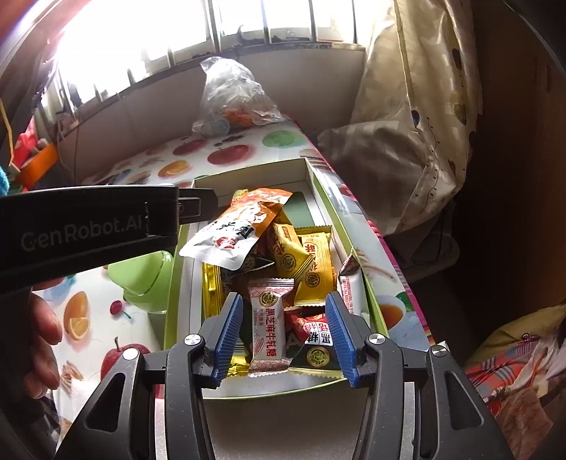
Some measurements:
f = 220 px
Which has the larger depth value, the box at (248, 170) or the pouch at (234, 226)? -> box
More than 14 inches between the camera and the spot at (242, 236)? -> No
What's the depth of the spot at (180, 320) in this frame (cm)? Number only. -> 15.6
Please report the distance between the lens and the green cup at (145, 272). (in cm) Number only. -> 14.1
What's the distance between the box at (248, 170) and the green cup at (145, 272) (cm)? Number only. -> 17.7
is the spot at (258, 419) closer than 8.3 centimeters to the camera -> No
